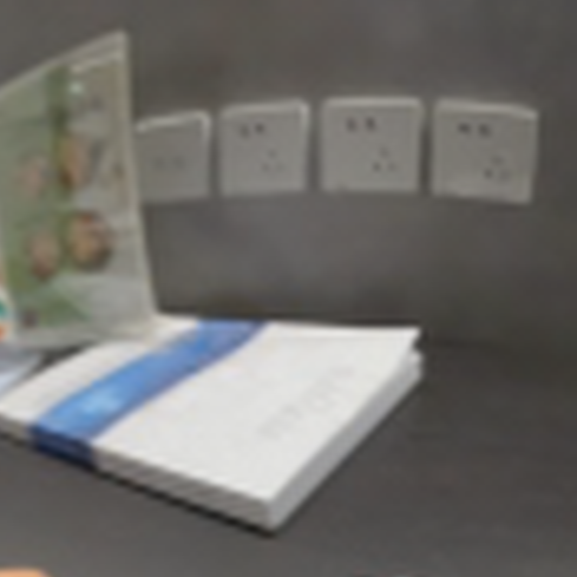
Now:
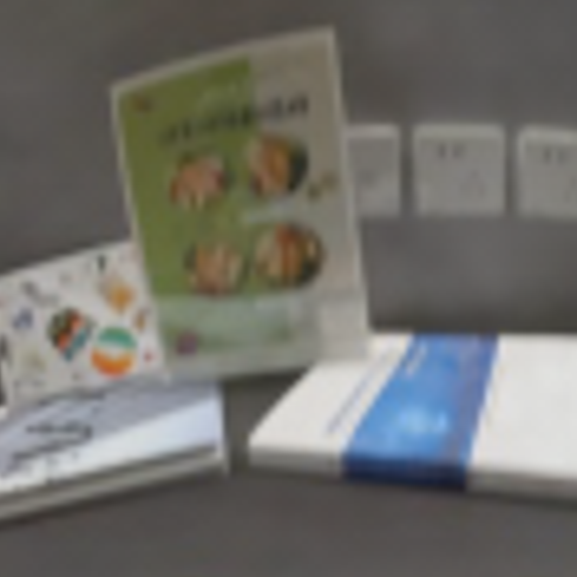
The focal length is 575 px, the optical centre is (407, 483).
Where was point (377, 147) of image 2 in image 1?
[187, 132]
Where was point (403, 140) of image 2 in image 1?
[212, 124]
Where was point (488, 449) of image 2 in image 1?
[122, 433]
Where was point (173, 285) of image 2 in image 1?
[18, 265]
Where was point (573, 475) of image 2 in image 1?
[165, 470]
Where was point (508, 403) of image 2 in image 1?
[195, 390]
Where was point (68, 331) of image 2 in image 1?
out of view
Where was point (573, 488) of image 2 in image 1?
[169, 485]
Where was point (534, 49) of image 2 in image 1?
[346, 13]
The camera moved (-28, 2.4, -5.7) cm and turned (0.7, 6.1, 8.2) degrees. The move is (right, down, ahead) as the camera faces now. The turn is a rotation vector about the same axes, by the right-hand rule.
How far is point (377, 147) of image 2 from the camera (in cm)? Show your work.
Match in image 1: (187, 132)
Lens distortion: too large to triangulate
Estimated depth ≈ 49.0 cm
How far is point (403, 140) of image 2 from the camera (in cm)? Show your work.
Match in image 1: (212, 124)
Lens distortion: too large to triangulate
Estimated depth ≈ 48.9 cm
